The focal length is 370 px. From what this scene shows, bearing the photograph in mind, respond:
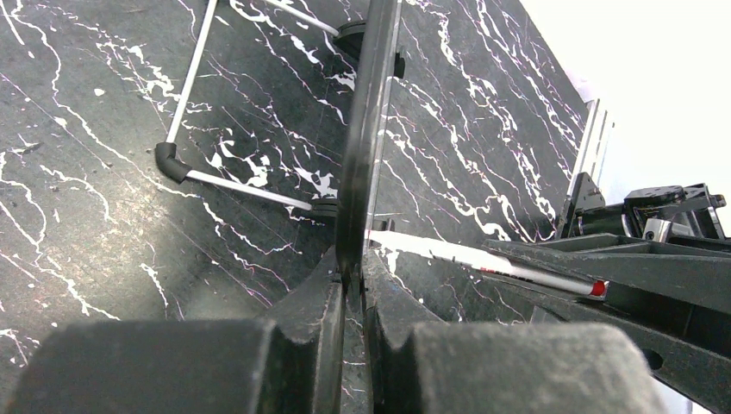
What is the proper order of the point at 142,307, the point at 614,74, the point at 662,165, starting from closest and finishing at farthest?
1. the point at 142,307
2. the point at 614,74
3. the point at 662,165

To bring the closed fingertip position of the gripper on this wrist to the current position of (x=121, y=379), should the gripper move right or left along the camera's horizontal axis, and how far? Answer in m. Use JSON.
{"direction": "left", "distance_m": 0.017}

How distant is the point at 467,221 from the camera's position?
1.244 ft

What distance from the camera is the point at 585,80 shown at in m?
0.630

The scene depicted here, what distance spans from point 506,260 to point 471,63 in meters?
0.331

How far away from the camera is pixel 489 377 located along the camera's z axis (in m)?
0.030

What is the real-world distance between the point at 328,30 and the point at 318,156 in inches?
4.73

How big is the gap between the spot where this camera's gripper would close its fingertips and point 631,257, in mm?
120

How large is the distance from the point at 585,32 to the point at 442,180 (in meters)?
0.425

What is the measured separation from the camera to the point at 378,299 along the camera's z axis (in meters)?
0.089

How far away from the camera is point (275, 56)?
0.943 feet

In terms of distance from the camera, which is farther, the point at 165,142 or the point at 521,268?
the point at 165,142

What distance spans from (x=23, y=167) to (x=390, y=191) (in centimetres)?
24.2

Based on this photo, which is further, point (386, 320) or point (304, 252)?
point (304, 252)

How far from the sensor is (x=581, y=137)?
0.593 metres

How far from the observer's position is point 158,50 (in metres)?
0.237

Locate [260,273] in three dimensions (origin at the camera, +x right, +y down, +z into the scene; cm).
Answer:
(-6.4, 4.1, 24.5)

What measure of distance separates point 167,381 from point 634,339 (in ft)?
0.608

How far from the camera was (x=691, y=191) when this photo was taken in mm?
397

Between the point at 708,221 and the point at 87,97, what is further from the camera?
the point at 708,221

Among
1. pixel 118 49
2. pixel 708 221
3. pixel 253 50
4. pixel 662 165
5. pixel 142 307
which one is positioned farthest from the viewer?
pixel 662 165

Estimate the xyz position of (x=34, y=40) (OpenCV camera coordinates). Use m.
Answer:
(-0.176, -0.093, 0.200)

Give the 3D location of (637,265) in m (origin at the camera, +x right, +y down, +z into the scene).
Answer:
(0.119, 0.023, 0.157)

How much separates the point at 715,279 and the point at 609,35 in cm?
58.2

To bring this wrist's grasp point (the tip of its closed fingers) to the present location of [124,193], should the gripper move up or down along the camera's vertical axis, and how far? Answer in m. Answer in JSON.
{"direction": "up", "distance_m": 0.027}

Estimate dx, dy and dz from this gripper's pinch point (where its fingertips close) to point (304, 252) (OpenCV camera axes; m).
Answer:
(-0.036, 0.012, 0.117)

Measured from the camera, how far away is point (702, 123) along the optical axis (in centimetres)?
60.9
